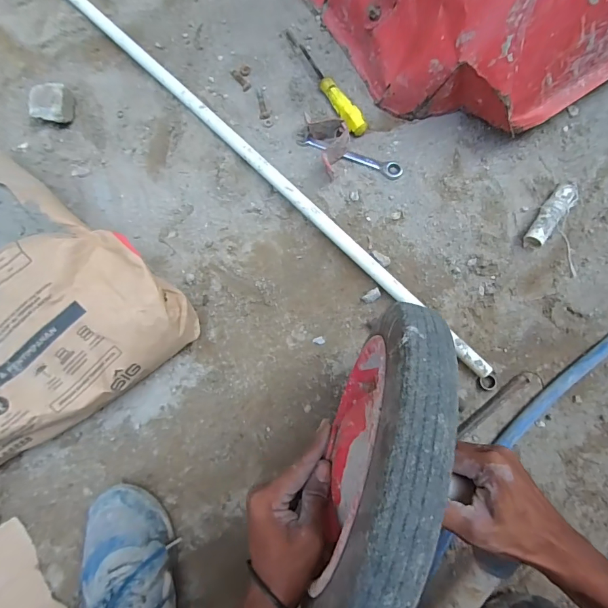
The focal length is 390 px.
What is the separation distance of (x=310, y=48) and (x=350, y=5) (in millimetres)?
80

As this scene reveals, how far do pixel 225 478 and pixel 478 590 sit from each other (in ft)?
1.007

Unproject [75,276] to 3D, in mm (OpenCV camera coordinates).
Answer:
(-258, -31, 434)

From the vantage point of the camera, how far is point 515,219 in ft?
1.826

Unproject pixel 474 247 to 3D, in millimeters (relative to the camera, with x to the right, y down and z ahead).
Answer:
(242, -80, 546)

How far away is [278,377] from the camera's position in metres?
0.526

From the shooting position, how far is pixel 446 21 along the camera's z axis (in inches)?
19.35

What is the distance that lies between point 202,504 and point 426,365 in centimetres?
39.2

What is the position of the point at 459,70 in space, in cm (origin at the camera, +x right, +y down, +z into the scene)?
(20.6, -30.9, 51.0)

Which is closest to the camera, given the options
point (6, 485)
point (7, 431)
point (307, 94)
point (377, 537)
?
point (377, 537)

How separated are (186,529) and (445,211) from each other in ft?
1.828

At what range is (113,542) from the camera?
441 mm

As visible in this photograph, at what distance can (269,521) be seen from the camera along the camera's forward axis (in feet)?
1.002

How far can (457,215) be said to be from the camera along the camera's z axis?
0.560 meters

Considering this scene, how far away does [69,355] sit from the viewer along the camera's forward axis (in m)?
0.429

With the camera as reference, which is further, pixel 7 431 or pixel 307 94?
pixel 307 94

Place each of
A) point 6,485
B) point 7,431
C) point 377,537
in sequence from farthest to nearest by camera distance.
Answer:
point 6,485
point 7,431
point 377,537

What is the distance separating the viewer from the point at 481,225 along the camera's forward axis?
55.3 centimetres

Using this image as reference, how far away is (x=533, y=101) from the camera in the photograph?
520 millimetres

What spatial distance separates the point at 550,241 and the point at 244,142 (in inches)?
18.23

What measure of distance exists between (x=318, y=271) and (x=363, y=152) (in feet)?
0.653

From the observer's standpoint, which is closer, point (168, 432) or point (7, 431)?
point (7, 431)

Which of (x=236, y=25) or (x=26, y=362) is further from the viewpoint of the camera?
(x=236, y=25)
